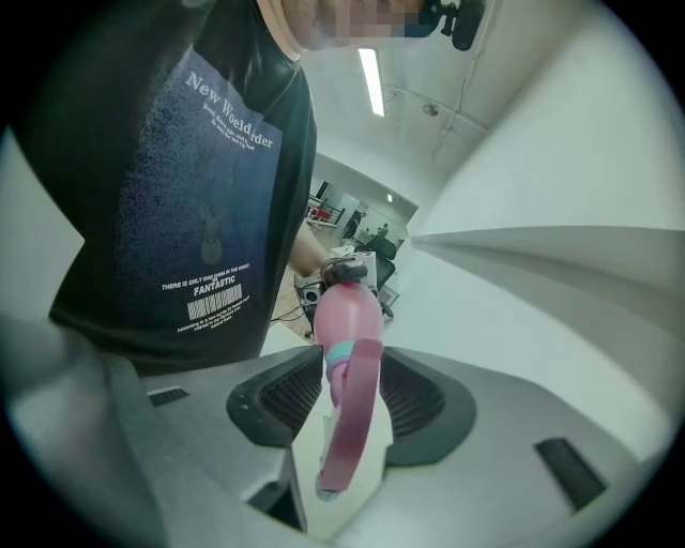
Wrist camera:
Along the viewing direction, how far away is the surface at x=414, y=229 (metres)? Reply in plain English.
The photo places the surface at x=414, y=229 at a depth of 3.29 m.
Would you say the surface at x=393, y=295 is behind the surface at x=379, y=150, depth-wise, from the camera's view?
no
How far off is the surface at x=401, y=247 from whoever took this picture (metres)? Reply in plain English.
From the lens, the surface at x=401, y=247 is about 3.56 m away.
which is deeper the surface at x=431, y=243 or the surface at x=446, y=176
Reply in plain English.
Seen from the camera, of the surface at x=431, y=243 and the surface at x=446, y=176 the further one is the surface at x=446, y=176.
What's the z-distance of the surface at x=428, y=180 from the camera (metres)? Reply in plain English.
From the lens, the surface at x=428, y=180 is about 3.01 m away.
What's the as-the-crow-flies distance from the surface at x=393, y=295 to the surface at x=428, y=180 (metres)? Reply in plain English.
The actual distance between the surface at x=393, y=295 and the surface at x=428, y=180 is close to 2.79 m.
